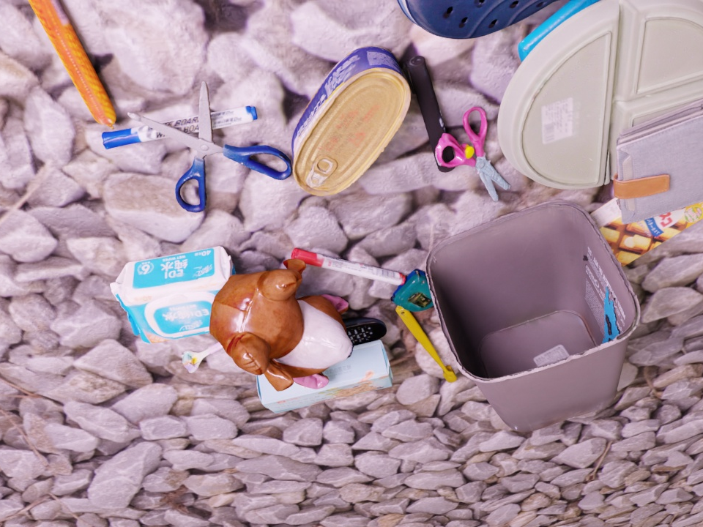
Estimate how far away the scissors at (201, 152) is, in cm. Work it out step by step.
Edges: (129, 113), (291, 173)
Physical span parallel to the image plane: about 16.7 cm
Apparent span = sqrt((291 - 129)^2 + (173 - 113)^2) = 173 px
Focal length: about 670 px
Distance = focal length * physical span / apparent span = 670 * 16.7 / 173 = 64.7 cm
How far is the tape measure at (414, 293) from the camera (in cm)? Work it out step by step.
Edges: (414, 269), (414, 312)
Physical span parallel to the image plane: about 5.3 cm
Apparent span = 312 - 269 = 43 px
Distance = focal length * physical span / apparent span = 670 * 5.3 / 43 = 82.6 cm
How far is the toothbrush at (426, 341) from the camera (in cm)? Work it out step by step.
Edges: (399, 305), (453, 381)
Physical span parallel to the image plane: about 12.9 cm
Apparent span = sqrt((453 - 399)^2 + (381 - 305)^2) = 93 px
Distance = focal length * physical span / apparent span = 670 * 12.9 / 93 = 92.9 cm
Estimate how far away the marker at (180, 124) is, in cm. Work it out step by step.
Edges: (102, 140), (256, 113)
Physical span parallel to the image plane: about 14.7 cm
Apparent span = sqrt((256 - 102)^2 + (140 - 113)^2) = 156 px
Distance = focal length * physical span / apparent span = 670 * 14.7 / 156 = 63.1 cm
